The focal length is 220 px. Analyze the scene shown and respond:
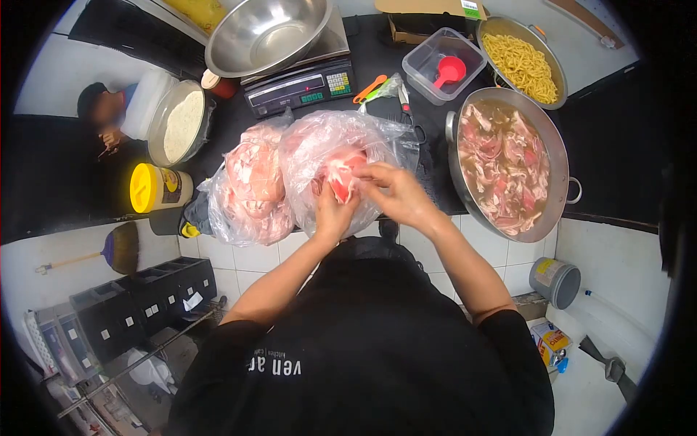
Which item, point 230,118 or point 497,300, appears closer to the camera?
point 497,300

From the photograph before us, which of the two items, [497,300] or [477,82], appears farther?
[477,82]

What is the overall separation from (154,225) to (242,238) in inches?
26.14

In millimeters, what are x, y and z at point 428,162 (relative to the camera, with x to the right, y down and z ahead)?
(260, -167, 586)

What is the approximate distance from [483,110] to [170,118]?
3.720ft

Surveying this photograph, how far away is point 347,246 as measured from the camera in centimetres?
45.1

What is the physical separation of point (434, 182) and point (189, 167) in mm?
860

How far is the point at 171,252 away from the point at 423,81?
2.225m

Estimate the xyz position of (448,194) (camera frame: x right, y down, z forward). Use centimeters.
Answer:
(32.7, -7.9, 59.6)

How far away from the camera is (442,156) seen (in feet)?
1.880

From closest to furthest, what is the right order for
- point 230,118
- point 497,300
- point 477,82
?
point 497,300 < point 477,82 < point 230,118

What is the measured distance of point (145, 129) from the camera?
59.7cm

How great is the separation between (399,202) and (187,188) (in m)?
0.763

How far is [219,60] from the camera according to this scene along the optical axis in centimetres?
45.3

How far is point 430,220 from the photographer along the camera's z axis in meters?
0.285

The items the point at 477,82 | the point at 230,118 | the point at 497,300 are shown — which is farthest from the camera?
the point at 230,118

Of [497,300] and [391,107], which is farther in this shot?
[391,107]

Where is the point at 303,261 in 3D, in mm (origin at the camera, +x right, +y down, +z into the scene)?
(-57, 67, 365)

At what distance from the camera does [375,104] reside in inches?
22.85

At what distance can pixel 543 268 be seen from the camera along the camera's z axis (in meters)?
1.066

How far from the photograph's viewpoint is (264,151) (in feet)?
1.719

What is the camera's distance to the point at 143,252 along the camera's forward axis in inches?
49.30

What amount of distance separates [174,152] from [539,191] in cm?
127.5
